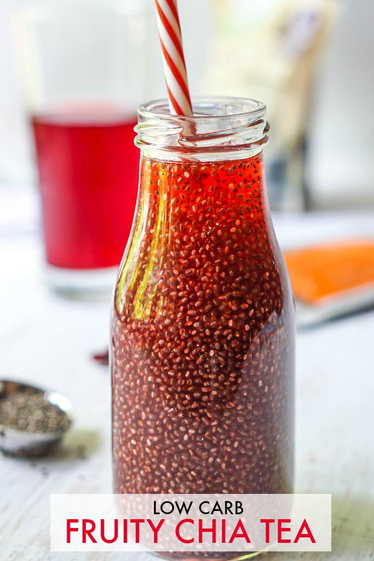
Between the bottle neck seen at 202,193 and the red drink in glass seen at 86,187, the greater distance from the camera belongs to the red drink in glass.
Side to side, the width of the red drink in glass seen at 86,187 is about 5.1 centimeters.
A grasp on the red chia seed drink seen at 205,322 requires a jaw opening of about 5.8 centimeters.
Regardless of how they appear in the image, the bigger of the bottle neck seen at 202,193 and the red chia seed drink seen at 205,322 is the red chia seed drink.
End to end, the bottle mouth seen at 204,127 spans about 4.3 centimeters.
